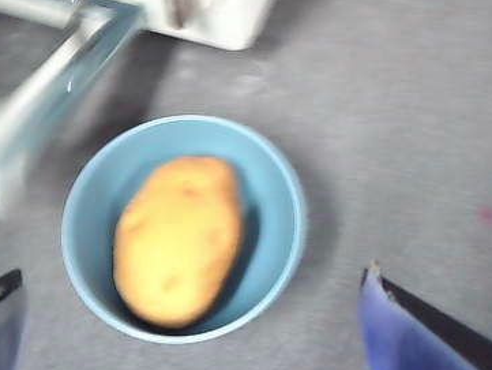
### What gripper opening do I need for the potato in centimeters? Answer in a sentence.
A grasp on the potato requires a jaw opening of about 6.1 centimeters.

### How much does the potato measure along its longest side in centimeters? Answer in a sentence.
The maximum extent of the potato is roughly 9.1 centimeters.

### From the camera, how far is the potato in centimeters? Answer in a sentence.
The picture puts the potato at a depth of 30.5 centimeters.

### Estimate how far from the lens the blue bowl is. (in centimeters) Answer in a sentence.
The blue bowl is at a depth of 34.3 centimeters.

